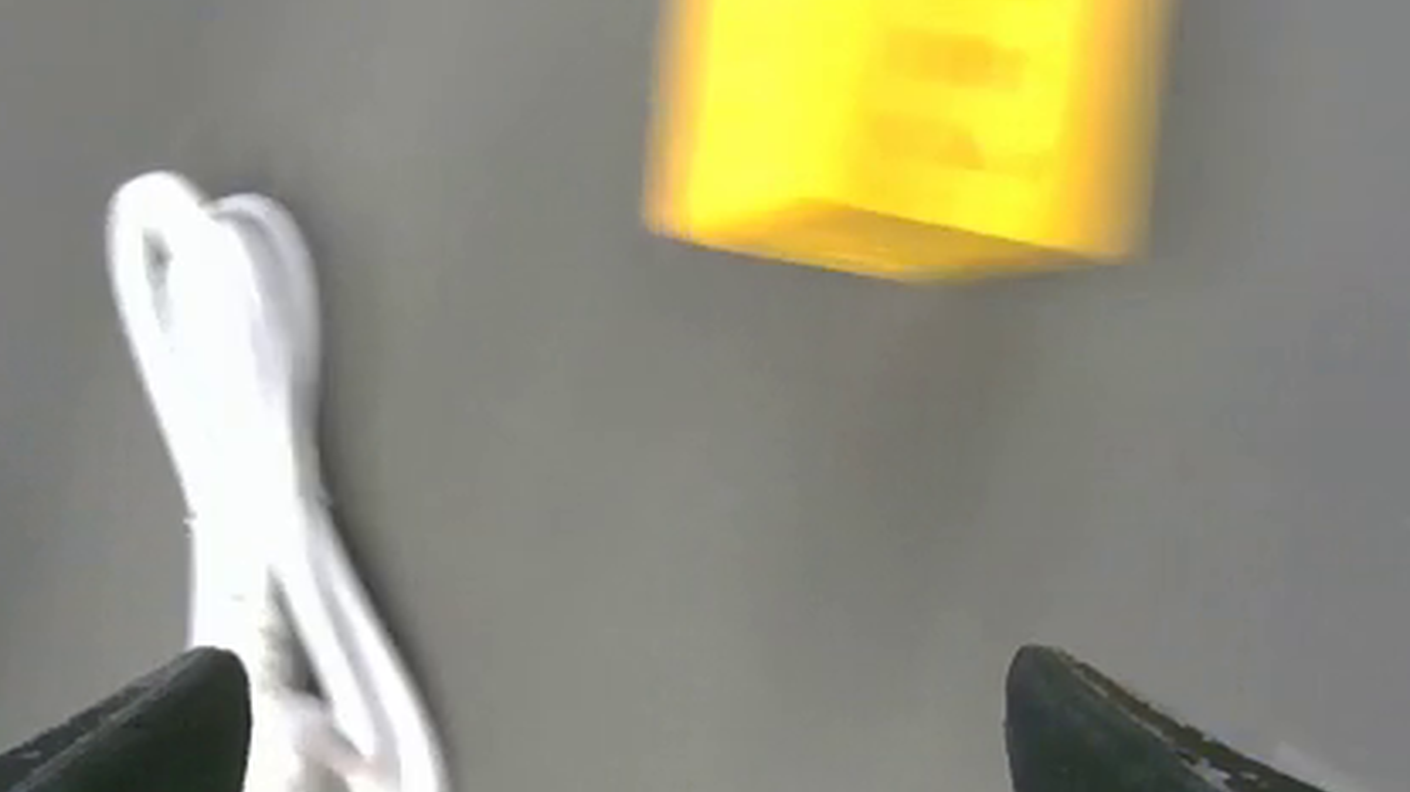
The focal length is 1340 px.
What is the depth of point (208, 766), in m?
0.134
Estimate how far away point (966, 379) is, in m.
0.291
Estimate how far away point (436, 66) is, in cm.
33.5
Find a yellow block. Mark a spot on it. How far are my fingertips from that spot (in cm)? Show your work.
Where the fingertips would meet: at (625, 675), depth ~ 14.9 cm
Yellow block: at (912, 56), depth ~ 23.1 cm
Forward = object depth - fingertip depth = 23.1 - 14.9 = 8.2 cm
Right of the fingertips ~ 4.8 cm
Down from the fingertips ~ -9.6 cm
Distance = sqrt(forward**2 + right**2 + down**2) = sqrt(8.2**2 + 4.8**2 + (-9.6)**2) = 13.5 cm
